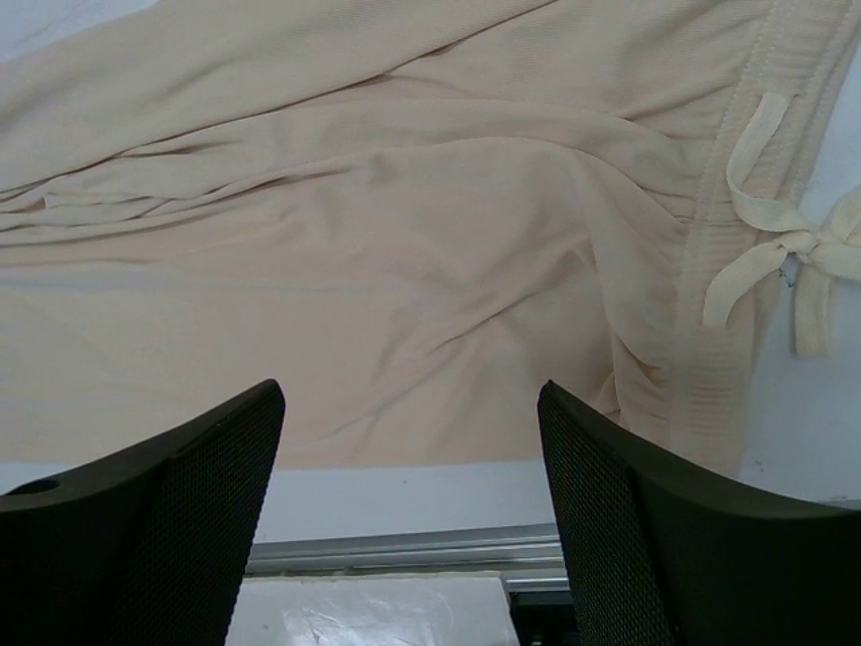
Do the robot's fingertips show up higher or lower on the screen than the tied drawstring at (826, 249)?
lower
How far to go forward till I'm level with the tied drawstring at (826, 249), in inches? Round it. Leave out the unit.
4
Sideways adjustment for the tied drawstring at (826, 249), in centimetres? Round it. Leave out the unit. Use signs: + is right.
19
